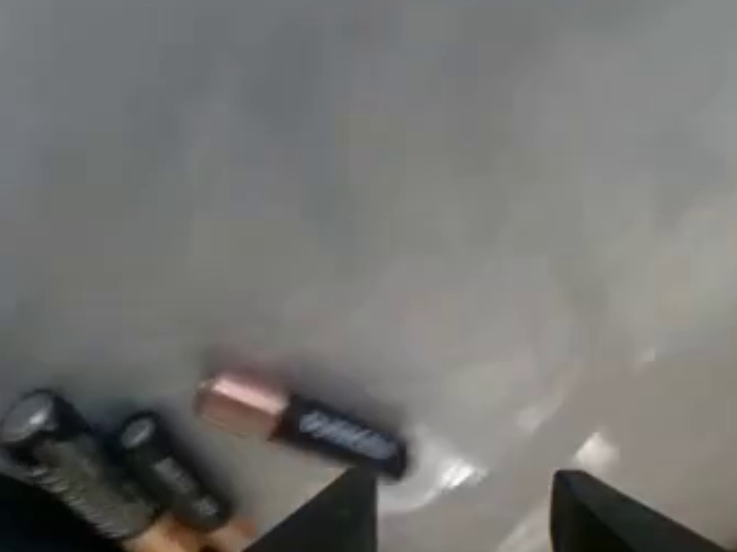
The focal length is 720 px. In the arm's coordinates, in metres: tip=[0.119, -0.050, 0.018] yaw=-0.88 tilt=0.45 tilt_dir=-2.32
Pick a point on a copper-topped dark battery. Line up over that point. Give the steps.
Copper-topped dark battery: at (47, 444)
Where the gripper would land: (417, 338)
Offset right in the picture ~ -0.067 m
Offset up in the picture ~ -0.008 m
Picture right, in the arm's axes = (cos(yaw), sin(yaw)) = (cos(-0.88), sin(-0.88)) = (0.637, -0.771)
Picture up, in the arm's axes = (-sin(yaw), cos(yaw)) = (0.771, 0.637)
Move = offset right * picture right + offset up * picture up = -0.067 * (0.637, -0.771) + (-0.008) * (0.771, 0.637) = (-0.049, 0.047) m
New position = tip + move = (0.119, -0.050) + (-0.049, 0.047) = (0.070, -0.003) m
Distance to move = sqrt((-0.049)**2 + 0.047**2) = 0.068 m
Lined up before the move (within 0.02 m)? 0.068 >= 0.02, so no
